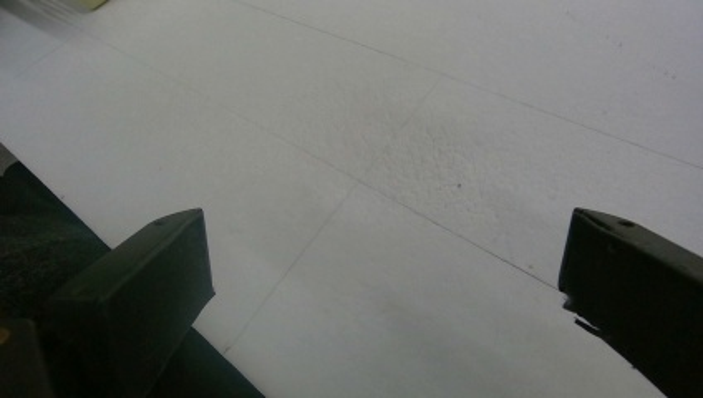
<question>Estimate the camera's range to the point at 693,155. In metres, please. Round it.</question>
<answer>Approximately 0.18 metres</answer>
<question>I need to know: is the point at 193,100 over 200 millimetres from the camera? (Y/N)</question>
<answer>Y</answer>
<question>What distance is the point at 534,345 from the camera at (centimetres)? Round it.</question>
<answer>Approximately 15 centimetres</answer>
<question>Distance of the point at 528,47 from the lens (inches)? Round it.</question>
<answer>Approximately 9 inches</answer>
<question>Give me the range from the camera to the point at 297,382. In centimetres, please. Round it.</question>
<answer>Approximately 16 centimetres</answer>
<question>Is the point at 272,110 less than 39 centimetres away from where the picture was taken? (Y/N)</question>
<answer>Y</answer>
